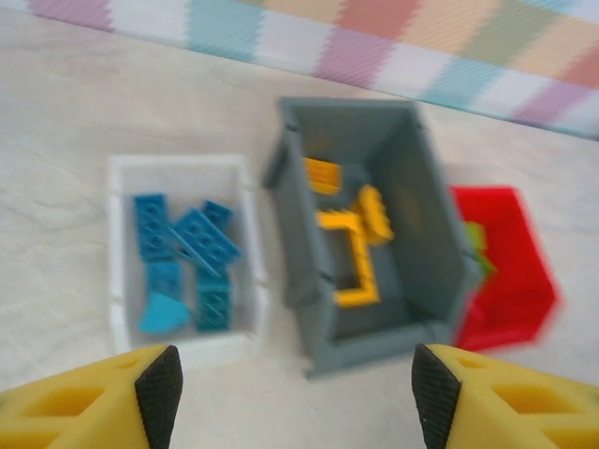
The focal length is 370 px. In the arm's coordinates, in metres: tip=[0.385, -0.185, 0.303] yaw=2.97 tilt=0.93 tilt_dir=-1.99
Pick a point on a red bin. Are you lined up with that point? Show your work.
Red bin: at (508, 311)
Spot straight below the gripper: (199, 386)
Offset right in the image ≈ 0.353 m
Offset up in the image ≈ 0.083 m
Image right, in the arm's axes = (cos(yaw), sin(yaw)) = (cos(2.97), sin(2.97)) = (-0.985, 0.171)
Image up, in the arm's axes = (-sin(yaw), cos(yaw)) = (-0.171, -0.985)
Move = offset right × image right + offset up × image up = 0.353 × (-0.985, 0.171) + 0.083 × (-0.171, -0.985) = (-0.362, -0.021) m
New position = tip + move = (0.385, -0.185) + (-0.362, -0.021) = (0.023, -0.206) m
Distance to move = √((-0.362)² + (-0.021)²) = 0.363 m
Lined up (within 0.02 m)? 0.363 ≥ 0.02, so no
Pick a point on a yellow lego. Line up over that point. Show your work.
Yellow lego: at (323, 173)
Spot straight below the gripper: (199, 386)
Offset right in the image ≈ 0.115 m
Offset up in the image ≈ 0.228 m
Image right, in the arm's axes = (cos(yaw), sin(yaw)) = (cos(2.97), sin(2.97)) = (-0.985, 0.171)
Image up, in the arm's axes = (-sin(yaw), cos(yaw)) = (-0.171, -0.985)
Move = offset right × image right + offset up × image up = 0.115 × (-0.985, 0.171) + 0.228 × (-0.171, -0.985) = (-0.152, -0.205) m
New position = tip + move = (0.385, -0.185) + (-0.152, -0.205) = (0.233, -0.390) m
Distance to move = √((-0.152)² + (-0.205)²) = 0.255 m
Lined up already (within 0.02 m)? 0.255 ≥ 0.02, so no
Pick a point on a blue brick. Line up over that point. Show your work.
Blue brick: at (153, 236)
Spot straight below the gripper: (199, 386)
Offset right in the image ≈ -0.059 m
Offset up in the image ≈ 0.130 m
Image right, in the arm's axes = (cos(yaw), sin(yaw)) = (cos(2.97), sin(2.97)) = (-0.985, 0.171)
Image up, in the arm's axes = (-sin(yaw), cos(yaw)) = (-0.171, -0.985)
Move = offset right × image right + offset up × image up = -0.059 × (-0.985, 0.171) + 0.130 × (-0.171, -0.985) = (0.036, -0.138) m
New position = tip + move = (0.385, -0.185) + (0.036, -0.138) = (0.421, -0.323) m
Distance to move = √(0.036² + (-0.138)²) = 0.143 m
Lined up already (within 0.02 m)? 0.143 ≥ 0.02, so no
